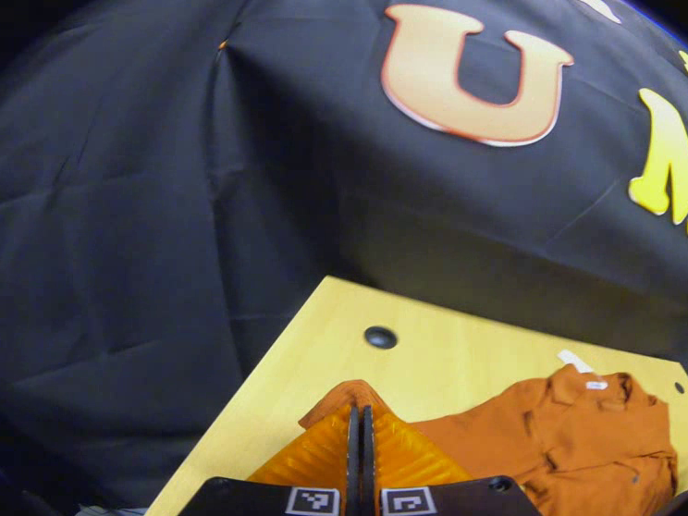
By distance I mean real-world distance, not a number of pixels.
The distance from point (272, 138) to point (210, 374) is 53.7 centimetres.
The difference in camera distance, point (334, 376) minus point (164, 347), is -13.2 centimetres.
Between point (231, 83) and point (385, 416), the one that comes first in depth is point (385, 416).
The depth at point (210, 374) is 54.4 centimetres.
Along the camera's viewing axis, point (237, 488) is 5.4 centimetres out.
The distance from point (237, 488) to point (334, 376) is 29.4 centimetres.
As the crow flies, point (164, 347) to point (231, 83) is 53.7 centimetres.
